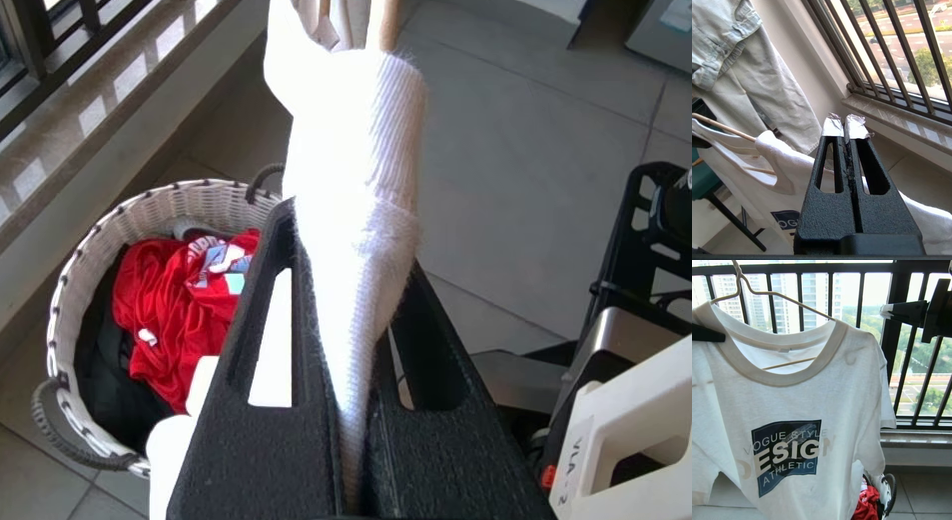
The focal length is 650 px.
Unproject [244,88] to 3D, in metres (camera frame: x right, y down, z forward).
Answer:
(-0.219, -0.369, 1.358)

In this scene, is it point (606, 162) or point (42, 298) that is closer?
point (42, 298)

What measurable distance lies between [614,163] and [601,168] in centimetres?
3.9

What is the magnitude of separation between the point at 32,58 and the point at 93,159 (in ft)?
0.57

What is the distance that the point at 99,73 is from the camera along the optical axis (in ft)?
3.21

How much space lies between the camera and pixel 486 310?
1168 mm

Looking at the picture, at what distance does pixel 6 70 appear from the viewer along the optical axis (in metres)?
0.88

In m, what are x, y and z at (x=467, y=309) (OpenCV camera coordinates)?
(0.207, 0.085, 1.166)

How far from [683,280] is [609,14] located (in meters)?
1.18

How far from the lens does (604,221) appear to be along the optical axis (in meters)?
1.33

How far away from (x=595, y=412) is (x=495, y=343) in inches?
22.17

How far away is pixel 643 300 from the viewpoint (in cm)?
68.3

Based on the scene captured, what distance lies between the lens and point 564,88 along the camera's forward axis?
4.988 feet

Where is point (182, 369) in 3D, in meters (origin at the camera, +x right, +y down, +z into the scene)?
(-0.186, 0.123, 0.715)

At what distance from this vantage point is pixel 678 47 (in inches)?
59.40

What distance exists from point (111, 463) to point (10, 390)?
1.467 feet

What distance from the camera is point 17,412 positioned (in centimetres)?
95.6

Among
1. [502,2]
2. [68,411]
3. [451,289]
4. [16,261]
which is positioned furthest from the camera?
[502,2]

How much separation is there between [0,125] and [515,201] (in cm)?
93.9

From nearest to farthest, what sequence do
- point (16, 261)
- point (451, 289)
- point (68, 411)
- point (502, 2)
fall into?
point (68, 411)
point (16, 261)
point (451, 289)
point (502, 2)

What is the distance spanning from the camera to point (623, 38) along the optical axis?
5.352ft

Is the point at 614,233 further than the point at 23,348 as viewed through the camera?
No
